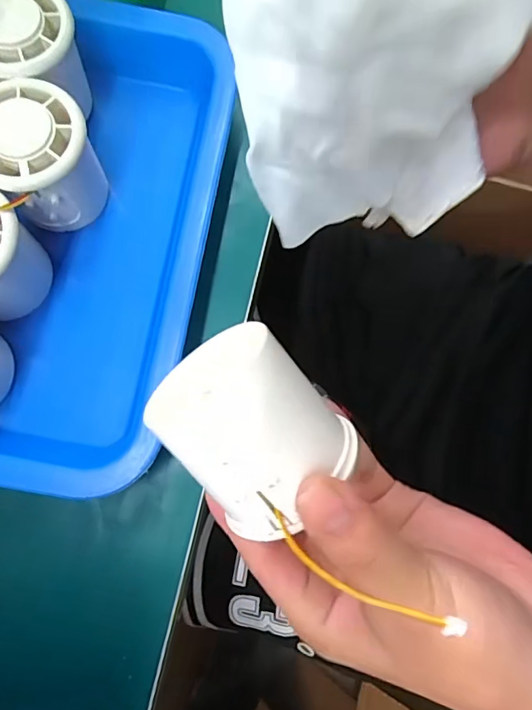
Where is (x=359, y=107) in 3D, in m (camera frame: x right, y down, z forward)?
(0.030, -0.080, 0.159)

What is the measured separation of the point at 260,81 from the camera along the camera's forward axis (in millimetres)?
161

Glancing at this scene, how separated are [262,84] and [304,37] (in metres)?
0.019

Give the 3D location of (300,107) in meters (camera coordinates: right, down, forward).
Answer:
(0.011, -0.081, 0.160)

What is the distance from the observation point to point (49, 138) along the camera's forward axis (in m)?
0.227

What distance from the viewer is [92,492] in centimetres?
22.4

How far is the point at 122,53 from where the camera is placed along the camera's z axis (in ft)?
0.924

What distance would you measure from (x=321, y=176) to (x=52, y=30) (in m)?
0.170

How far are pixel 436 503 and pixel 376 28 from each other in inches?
7.16

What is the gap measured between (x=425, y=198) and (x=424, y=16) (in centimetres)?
6.6

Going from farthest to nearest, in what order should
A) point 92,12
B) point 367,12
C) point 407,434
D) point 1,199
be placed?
1. point 407,434
2. point 92,12
3. point 1,199
4. point 367,12

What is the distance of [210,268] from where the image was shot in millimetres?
295

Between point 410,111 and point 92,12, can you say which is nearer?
point 410,111

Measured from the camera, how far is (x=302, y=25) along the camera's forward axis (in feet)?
0.482

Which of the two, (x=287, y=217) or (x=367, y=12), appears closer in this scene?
(x=367, y=12)

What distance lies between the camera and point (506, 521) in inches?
12.57

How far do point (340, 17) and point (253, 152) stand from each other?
5.1 cm

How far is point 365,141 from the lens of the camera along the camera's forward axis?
6.59 inches

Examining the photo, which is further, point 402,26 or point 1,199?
point 1,199

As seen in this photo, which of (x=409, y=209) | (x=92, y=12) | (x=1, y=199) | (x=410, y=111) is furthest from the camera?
(x=92, y=12)

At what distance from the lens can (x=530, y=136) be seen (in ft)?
0.673

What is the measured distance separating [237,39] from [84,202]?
0.139 meters

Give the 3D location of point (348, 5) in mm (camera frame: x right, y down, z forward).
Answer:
(24, -101, 141)
